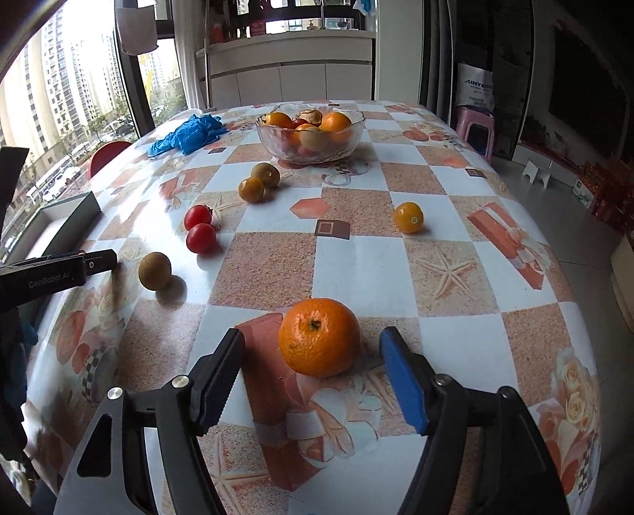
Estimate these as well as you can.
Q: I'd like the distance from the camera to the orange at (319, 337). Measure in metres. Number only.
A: 0.097
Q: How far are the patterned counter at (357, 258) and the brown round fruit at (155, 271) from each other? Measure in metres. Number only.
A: 0.136
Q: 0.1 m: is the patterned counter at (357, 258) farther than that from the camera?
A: yes
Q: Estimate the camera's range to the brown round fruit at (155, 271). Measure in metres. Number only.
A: 0.137
